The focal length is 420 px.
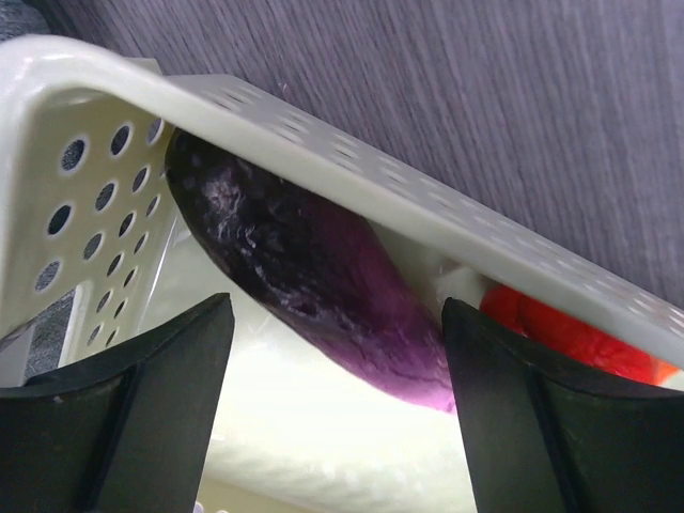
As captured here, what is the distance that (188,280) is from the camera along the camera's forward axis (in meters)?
0.17

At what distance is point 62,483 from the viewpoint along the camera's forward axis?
0.208ft

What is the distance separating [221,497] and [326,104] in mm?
199

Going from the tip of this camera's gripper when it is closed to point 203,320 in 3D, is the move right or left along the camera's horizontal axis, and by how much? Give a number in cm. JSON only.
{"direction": "left", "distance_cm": 3.7}

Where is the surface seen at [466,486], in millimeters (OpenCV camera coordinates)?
(65, 119, 217)

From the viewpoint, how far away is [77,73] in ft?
0.19

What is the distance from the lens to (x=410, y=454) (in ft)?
0.68

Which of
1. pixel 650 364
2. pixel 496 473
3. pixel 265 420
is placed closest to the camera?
pixel 496 473

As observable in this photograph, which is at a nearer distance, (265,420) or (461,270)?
(461,270)

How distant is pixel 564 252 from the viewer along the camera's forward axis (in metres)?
0.15

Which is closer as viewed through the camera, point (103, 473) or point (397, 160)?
point (103, 473)

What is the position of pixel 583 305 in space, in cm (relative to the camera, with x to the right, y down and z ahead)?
(4.1, 0.8, 7.1)

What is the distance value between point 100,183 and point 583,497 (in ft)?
0.36

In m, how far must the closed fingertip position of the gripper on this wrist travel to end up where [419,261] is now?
0.04

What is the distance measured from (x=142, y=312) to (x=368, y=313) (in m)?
0.10

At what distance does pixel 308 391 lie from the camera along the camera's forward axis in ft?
0.63

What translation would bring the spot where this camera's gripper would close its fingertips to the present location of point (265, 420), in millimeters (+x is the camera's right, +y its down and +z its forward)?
(-35, 61, 51)

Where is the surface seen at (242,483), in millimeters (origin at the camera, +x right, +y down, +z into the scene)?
(-54, 120, 222)

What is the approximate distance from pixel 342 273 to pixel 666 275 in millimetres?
132

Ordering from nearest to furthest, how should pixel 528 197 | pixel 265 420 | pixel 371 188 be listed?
pixel 371 188
pixel 528 197
pixel 265 420

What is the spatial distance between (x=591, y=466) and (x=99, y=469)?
7.9cm

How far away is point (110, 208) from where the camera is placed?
100 millimetres

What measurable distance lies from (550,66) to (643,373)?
97 millimetres

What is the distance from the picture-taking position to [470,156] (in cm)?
14.3

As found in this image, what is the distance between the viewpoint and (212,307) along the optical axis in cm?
13.0

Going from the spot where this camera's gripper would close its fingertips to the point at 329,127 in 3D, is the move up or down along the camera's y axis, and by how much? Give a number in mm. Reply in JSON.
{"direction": "up", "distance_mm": 59}

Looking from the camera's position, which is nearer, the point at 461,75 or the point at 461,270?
the point at 461,75
